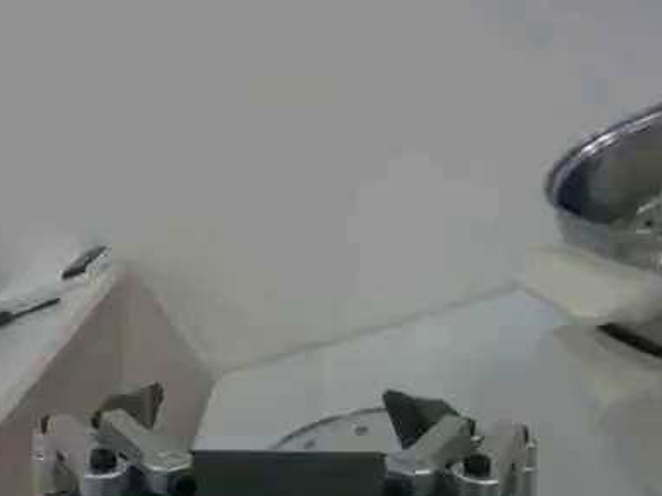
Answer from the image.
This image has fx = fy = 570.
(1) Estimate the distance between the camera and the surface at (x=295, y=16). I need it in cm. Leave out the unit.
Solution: 65.2
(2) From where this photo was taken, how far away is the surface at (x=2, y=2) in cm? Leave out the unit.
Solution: 65.1
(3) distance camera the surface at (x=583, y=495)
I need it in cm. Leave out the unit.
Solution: 44.8
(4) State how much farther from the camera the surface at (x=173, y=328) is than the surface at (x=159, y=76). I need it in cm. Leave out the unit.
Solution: 10.9
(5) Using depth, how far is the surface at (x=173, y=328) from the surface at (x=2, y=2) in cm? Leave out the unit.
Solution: 47.4
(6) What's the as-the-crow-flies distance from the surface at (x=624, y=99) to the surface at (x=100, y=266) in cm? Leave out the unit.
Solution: 64.3
